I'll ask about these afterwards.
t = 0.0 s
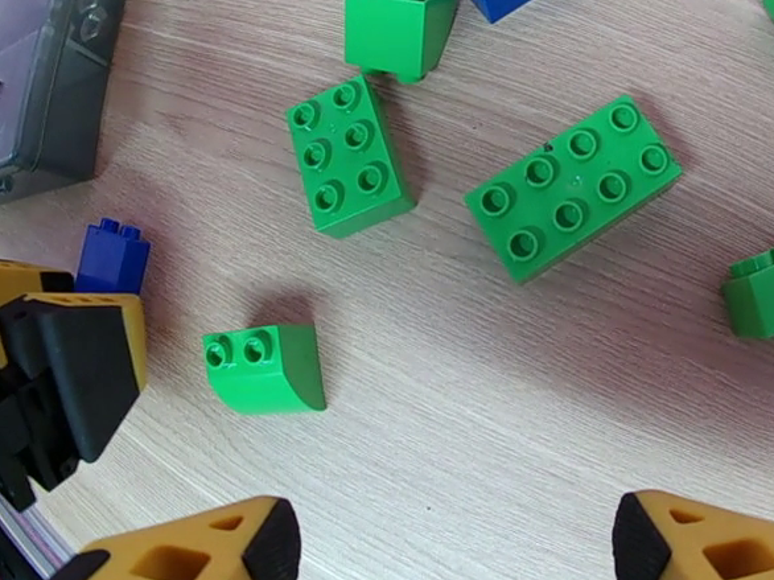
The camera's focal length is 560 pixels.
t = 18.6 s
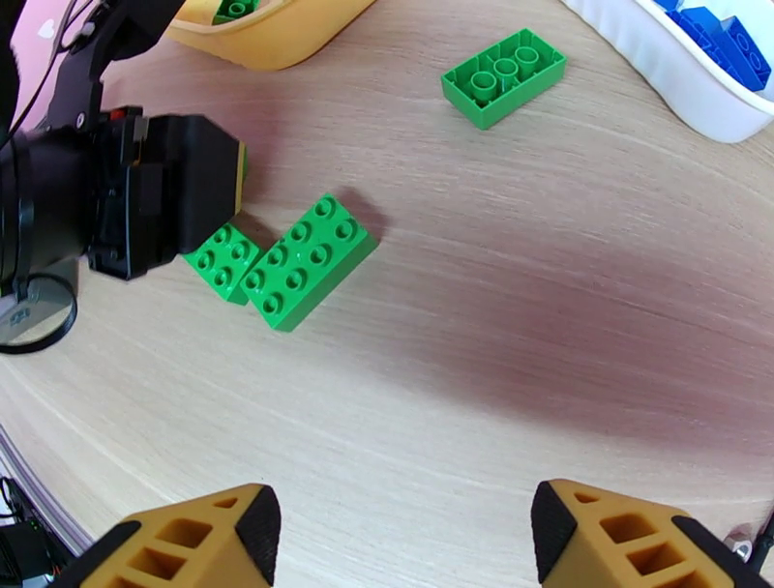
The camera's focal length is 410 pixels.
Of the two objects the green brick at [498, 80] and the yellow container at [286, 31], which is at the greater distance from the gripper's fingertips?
the yellow container
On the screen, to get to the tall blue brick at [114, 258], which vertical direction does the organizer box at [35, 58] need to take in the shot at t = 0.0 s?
down
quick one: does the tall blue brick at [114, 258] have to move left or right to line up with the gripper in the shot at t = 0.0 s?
right
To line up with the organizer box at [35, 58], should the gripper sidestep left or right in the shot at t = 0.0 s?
left
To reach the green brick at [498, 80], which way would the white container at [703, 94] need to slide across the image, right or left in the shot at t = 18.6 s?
left
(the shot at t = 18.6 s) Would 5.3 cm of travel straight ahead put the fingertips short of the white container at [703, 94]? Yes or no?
yes
